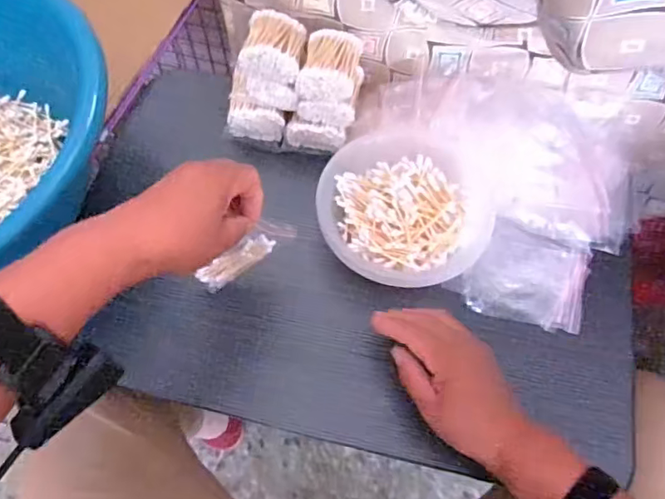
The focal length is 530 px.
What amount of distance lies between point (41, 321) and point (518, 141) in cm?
44.3

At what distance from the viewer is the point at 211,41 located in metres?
0.777

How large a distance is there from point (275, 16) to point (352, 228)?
0.232 meters

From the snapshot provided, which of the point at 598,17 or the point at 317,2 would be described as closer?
the point at 598,17

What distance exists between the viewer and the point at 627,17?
32.4 centimetres

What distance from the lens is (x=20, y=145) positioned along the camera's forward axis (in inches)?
22.74

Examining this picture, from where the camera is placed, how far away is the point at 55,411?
339 mm

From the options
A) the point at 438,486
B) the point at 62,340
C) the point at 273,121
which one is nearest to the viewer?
the point at 62,340

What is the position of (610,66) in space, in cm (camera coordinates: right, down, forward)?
(19.8, -13.0, 37.0)

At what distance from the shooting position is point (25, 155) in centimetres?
57.2

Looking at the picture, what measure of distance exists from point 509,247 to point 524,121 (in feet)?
0.423

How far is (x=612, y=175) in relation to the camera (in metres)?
0.557

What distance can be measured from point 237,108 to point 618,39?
1.232 feet

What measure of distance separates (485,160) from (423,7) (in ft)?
0.536

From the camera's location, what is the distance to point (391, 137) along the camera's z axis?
0.554m

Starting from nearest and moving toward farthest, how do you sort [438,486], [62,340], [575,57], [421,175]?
[62,340], [575,57], [421,175], [438,486]

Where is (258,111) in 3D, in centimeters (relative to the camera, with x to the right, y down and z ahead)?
(-8.1, -15.1, 57.4)

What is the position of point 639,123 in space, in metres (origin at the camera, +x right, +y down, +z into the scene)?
(0.342, -0.140, 0.580)

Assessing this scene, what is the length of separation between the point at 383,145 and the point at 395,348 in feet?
0.723

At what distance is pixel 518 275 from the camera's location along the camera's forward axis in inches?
21.18

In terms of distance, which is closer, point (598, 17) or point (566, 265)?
point (598, 17)

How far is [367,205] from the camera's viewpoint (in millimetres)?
511

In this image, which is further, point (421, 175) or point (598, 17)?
point (421, 175)
